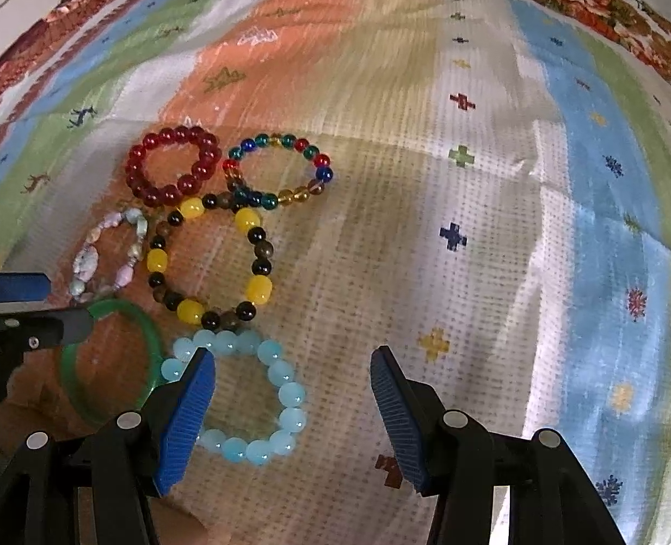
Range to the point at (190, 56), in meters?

0.247

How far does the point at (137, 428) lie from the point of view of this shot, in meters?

0.066

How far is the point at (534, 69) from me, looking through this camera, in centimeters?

22.9

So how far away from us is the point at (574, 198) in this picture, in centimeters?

17.4

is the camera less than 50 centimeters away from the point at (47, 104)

yes

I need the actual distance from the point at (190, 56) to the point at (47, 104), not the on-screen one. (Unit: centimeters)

21.2

